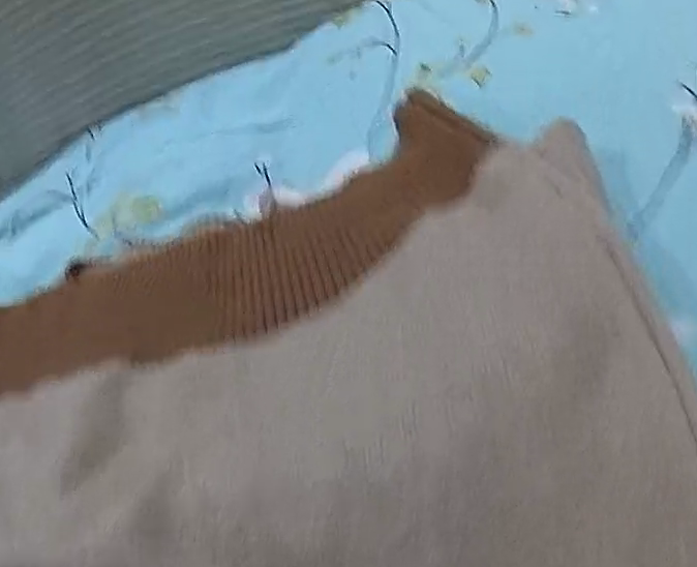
Query: What's the length of the vector from the surface at (674, 309) to the surface at (587, 308)? Reply in plain English.
Result: Somewhere around 2 in.
Query: How far apart, point to point, are the surface at (176, 92) and the surface at (28, 64)? Reply in plain English.
Result: My estimate is 5 in.
Query: More than 3 in between the camera and the surface at (547, 338)?
Result: Yep.
Query: Estimate, in the real 3D scene, the distance from the surface at (519, 224) to the surface at (547, 338). Reply in plain English.
Result: I'd say 2 in.
